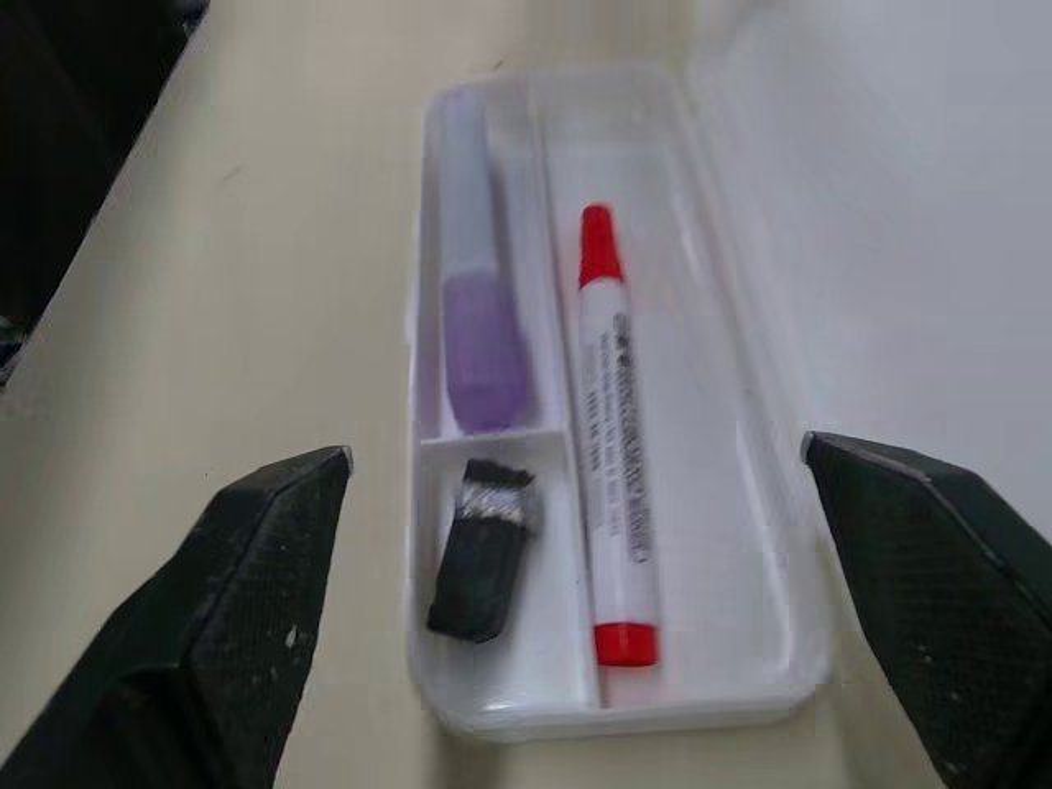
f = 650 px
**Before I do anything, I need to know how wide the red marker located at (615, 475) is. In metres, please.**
0.014

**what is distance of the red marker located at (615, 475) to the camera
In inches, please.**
6.0

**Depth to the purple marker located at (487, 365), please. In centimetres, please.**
16.4

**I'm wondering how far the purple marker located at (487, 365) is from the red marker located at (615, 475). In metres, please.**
0.042

